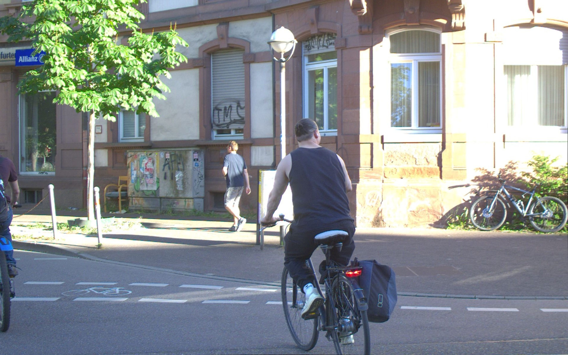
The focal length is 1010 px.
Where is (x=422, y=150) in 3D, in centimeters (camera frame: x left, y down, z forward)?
(-264, -45, 1902)

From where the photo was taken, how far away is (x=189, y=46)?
1944 cm

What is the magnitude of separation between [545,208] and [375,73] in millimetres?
4019

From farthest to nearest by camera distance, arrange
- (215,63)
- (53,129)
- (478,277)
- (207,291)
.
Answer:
(53,129), (215,63), (478,277), (207,291)

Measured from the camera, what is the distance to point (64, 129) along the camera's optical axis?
32.3 m

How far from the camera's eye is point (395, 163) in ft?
62.8

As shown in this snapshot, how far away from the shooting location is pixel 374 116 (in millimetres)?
19261

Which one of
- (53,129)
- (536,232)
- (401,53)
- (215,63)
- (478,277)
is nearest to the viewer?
(478,277)

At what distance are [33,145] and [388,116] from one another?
12149 mm

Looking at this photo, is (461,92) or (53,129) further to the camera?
(53,129)

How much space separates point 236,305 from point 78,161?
53.0 feet

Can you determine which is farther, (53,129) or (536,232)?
(53,129)

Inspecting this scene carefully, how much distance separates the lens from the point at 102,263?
52.4 ft

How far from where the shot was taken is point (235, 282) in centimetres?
1357

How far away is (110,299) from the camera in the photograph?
11393 mm

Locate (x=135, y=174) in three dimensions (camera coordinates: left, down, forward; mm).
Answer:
(3660, 23, 25271)

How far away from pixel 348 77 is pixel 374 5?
1878 millimetres

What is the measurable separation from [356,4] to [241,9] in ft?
12.9

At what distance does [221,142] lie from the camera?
2344 cm

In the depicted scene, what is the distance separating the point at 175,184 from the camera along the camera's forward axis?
928 inches

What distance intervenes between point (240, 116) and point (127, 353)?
15305mm

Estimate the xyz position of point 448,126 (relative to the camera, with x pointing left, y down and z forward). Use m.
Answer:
(-3.20, -0.90, 19.45)

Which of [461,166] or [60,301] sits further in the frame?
[461,166]
